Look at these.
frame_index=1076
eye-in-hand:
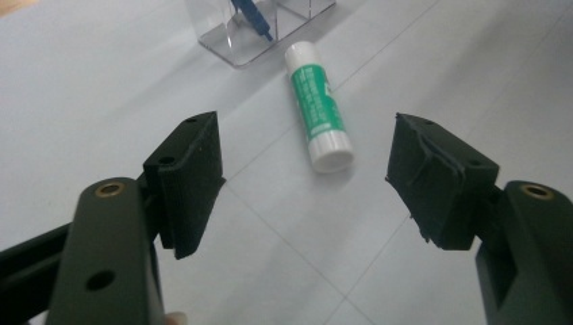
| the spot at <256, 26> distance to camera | 229 mm |
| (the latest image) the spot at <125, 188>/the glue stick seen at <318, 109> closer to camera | the spot at <125, 188> |
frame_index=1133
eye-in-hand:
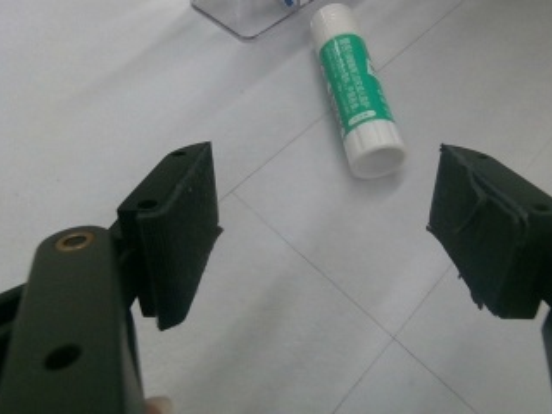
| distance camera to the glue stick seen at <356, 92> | 166 mm |
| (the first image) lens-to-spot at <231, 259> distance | 157 mm |
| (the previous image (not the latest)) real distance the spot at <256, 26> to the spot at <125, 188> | 194 mm |
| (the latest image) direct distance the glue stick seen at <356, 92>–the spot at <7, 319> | 147 mm |
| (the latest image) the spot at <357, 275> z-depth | 151 mm |
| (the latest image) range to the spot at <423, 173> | 171 mm |
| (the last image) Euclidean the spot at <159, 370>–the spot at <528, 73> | 234 mm |
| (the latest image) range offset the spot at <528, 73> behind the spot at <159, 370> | 59 mm |
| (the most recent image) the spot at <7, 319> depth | 67 mm |
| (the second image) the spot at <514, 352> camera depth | 133 mm |
